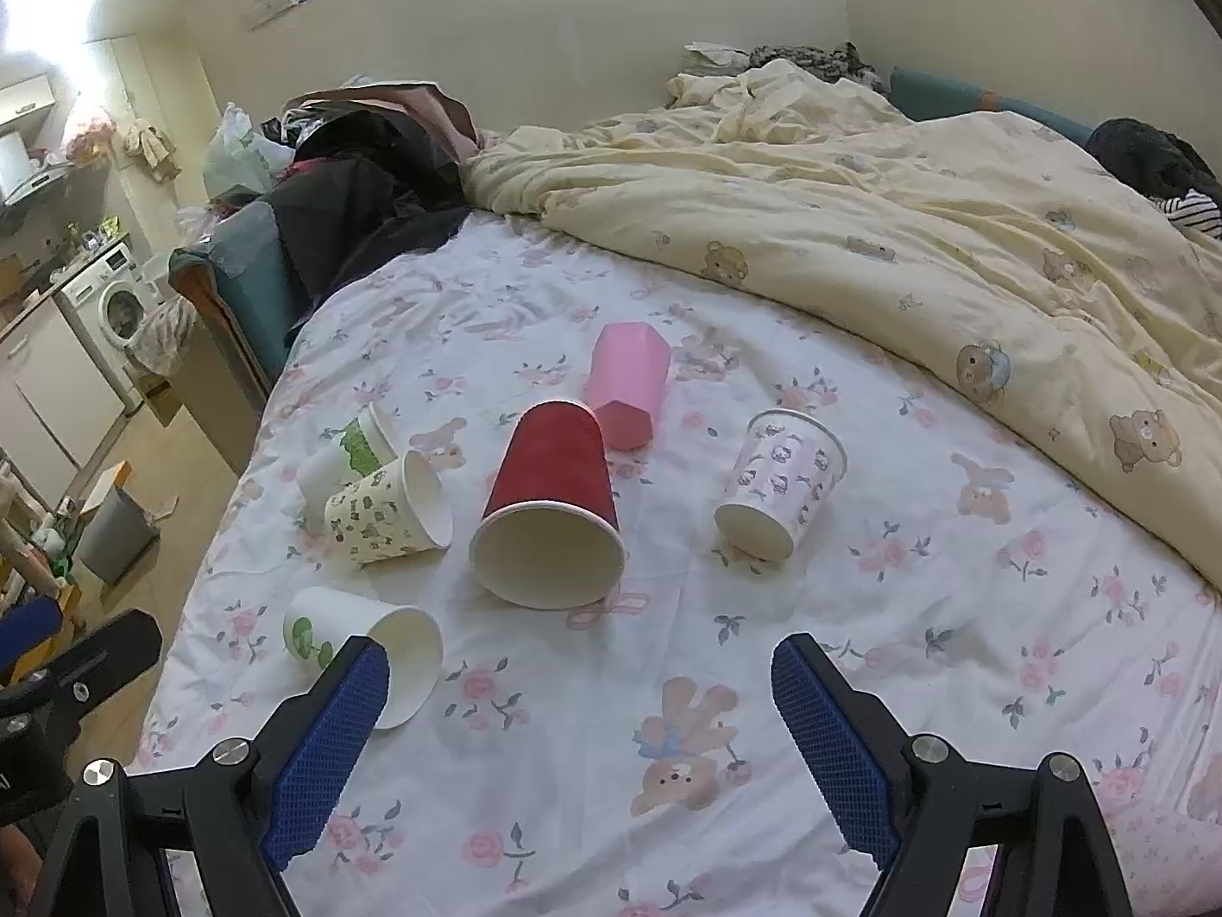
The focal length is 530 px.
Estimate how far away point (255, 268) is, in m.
0.544
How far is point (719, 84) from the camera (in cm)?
101.4
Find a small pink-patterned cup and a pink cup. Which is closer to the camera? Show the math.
Small pink-patterned cup: at (777, 479), depth ≈ 28.5 cm
Pink cup: at (626, 383), depth ≈ 38.6 cm
Compare the depths: 28.5 < 38.6
Closer to the camera: small pink-patterned cup
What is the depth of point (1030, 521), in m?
0.260
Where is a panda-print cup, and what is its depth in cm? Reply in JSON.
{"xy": [390, 510], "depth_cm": 32.3}
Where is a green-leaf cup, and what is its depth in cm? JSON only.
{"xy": [345, 454], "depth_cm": 36.8}
